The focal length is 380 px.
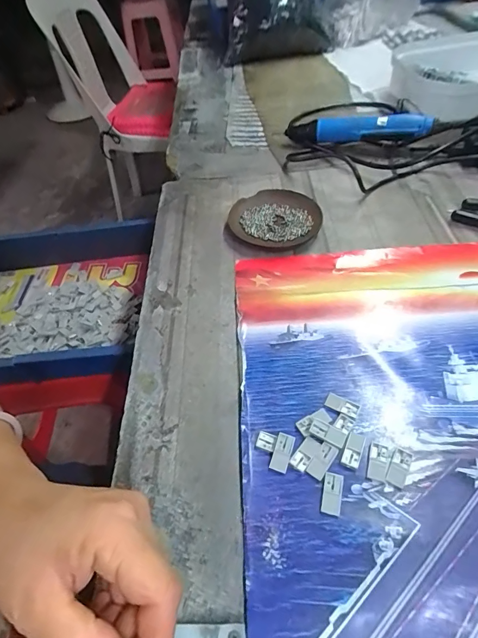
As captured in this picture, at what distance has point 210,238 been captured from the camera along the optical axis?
0.488 metres

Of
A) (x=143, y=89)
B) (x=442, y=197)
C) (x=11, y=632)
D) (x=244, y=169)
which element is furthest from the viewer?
(x=143, y=89)

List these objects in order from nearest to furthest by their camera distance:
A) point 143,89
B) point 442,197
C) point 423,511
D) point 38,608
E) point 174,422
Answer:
1. point 38,608
2. point 423,511
3. point 174,422
4. point 442,197
5. point 143,89

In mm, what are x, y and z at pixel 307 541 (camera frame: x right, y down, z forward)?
(47, 154, 263)

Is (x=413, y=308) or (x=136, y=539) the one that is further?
(x=413, y=308)

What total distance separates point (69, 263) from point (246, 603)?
2.153 ft

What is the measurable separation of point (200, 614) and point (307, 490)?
105 mm

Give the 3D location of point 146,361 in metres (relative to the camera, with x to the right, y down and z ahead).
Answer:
(-0.089, 0.041, 0.369)

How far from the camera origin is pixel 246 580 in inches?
9.80

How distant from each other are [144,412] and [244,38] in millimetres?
985

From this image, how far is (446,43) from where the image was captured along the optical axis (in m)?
0.703

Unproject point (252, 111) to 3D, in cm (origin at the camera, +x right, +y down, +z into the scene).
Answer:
(2.6, -39.3, 72.1)

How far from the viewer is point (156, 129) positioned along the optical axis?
4.183 feet

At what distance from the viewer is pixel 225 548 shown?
0.867ft

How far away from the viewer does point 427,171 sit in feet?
1.768

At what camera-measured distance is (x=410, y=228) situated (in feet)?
1.566

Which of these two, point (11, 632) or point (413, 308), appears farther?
point (413, 308)

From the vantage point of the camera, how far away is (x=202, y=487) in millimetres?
291

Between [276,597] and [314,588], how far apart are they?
1.01 inches

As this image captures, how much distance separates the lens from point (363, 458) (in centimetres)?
29.5

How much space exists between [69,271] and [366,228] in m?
0.539

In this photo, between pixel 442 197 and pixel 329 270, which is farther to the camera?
pixel 442 197

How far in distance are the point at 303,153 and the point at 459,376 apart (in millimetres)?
408
